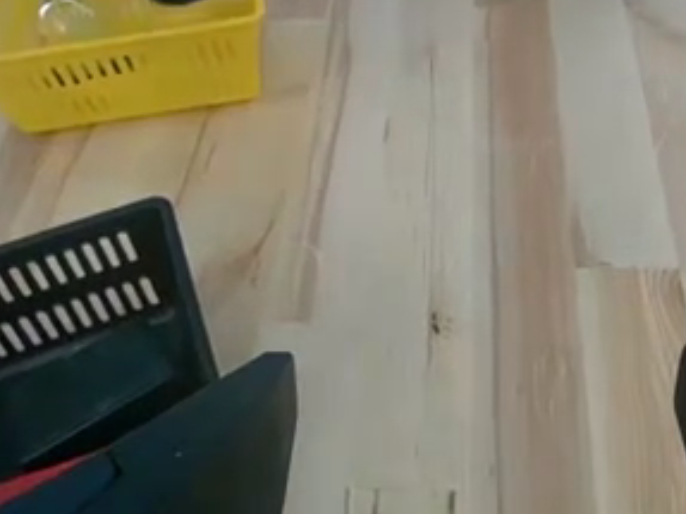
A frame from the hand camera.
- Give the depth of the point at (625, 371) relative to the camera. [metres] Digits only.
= 0.289
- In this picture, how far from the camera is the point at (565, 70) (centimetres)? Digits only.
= 40.2
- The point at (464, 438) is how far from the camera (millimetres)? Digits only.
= 283
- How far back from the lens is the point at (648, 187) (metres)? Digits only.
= 0.344
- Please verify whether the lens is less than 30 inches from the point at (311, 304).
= Yep
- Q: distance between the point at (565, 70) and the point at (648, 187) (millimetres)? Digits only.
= 92
